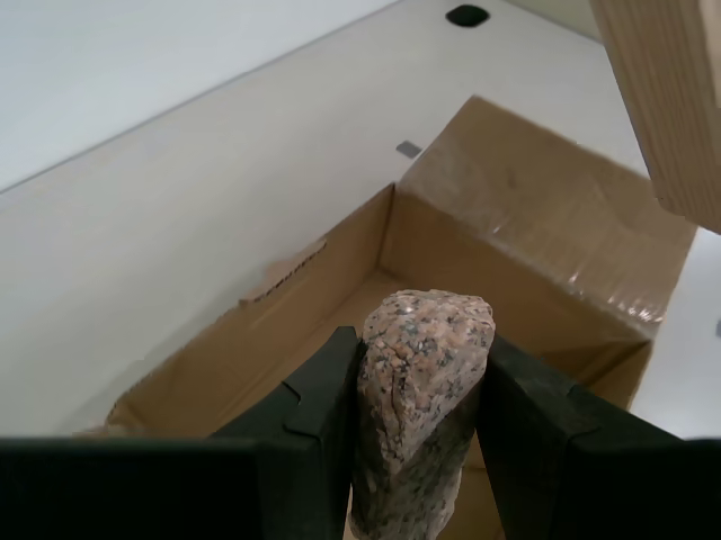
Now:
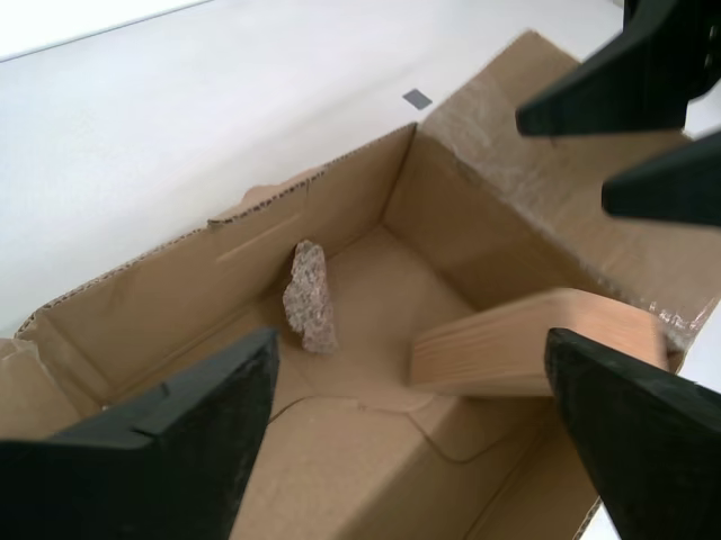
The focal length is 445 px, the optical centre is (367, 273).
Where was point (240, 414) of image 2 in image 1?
on the gripper
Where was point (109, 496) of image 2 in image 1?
on the gripper
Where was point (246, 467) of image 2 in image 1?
on the gripper
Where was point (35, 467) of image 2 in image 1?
on the gripper
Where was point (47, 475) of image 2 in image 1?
on the gripper
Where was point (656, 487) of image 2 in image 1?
on the gripper
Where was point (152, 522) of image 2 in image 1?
on the gripper
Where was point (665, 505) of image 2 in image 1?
on the gripper
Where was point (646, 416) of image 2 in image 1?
on the gripper
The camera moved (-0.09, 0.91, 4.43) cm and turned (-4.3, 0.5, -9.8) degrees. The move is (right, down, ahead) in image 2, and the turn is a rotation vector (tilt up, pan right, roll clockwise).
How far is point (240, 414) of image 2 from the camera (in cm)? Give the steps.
Match in image 1: it moves with the camera, so can't triangulate
Depth by eye ~ 8.2 cm
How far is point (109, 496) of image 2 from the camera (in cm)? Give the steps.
Match in image 1: it moves with the camera, so can't triangulate
Depth by eye ~ 4.8 cm
